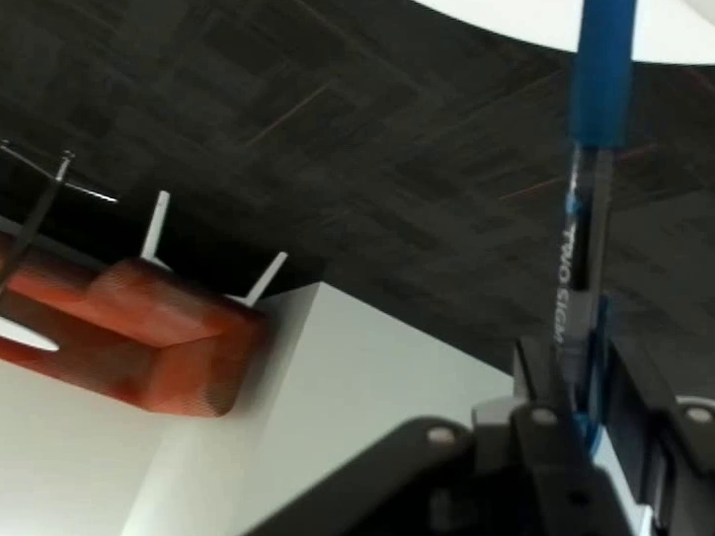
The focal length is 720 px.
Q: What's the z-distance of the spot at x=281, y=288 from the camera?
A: roughly 4.07m
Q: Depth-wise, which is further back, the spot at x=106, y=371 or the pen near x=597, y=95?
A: the spot at x=106, y=371
